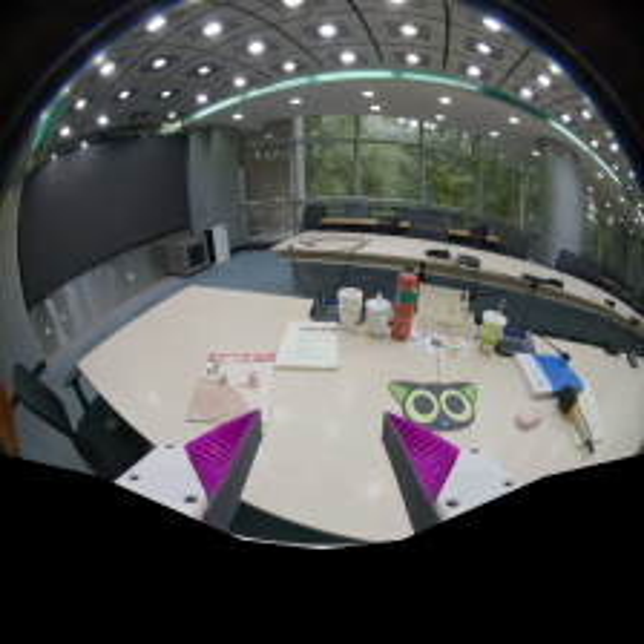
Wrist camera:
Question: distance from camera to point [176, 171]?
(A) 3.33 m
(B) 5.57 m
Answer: (A) 3.33 m

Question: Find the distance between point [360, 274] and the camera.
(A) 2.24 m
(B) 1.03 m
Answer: (A) 2.24 m

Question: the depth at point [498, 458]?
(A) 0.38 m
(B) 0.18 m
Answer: (A) 0.38 m

